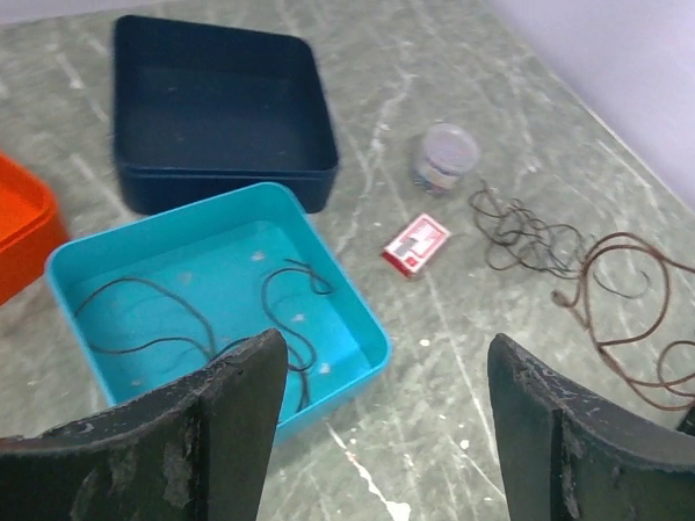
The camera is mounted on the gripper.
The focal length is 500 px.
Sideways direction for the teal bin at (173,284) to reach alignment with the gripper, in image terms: right.
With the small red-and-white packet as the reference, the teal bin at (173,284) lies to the left in the picture.
